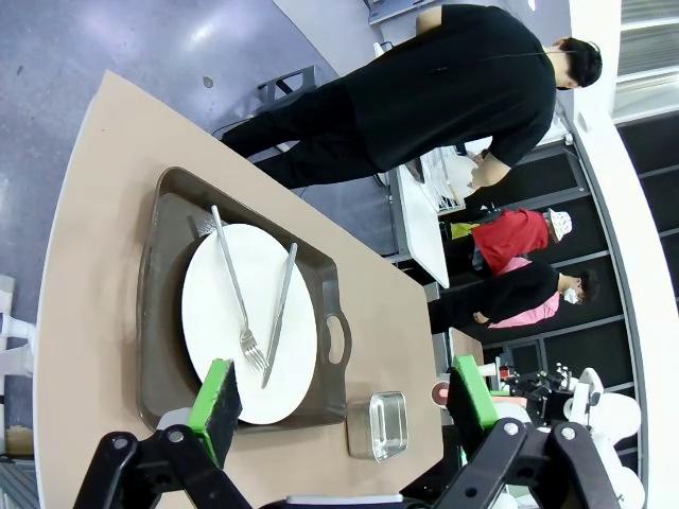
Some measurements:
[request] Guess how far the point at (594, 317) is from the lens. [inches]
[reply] I'd estimate 121.5 inches.
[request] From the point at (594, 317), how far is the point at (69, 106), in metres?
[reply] Best guess: 4.111 metres.
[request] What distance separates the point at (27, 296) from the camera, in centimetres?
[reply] The depth is 85.6 centimetres.
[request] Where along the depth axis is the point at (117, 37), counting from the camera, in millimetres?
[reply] Approximately 1271 millimetres.
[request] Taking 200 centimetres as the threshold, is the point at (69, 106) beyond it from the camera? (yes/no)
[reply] No
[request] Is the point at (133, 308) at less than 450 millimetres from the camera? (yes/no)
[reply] Yes
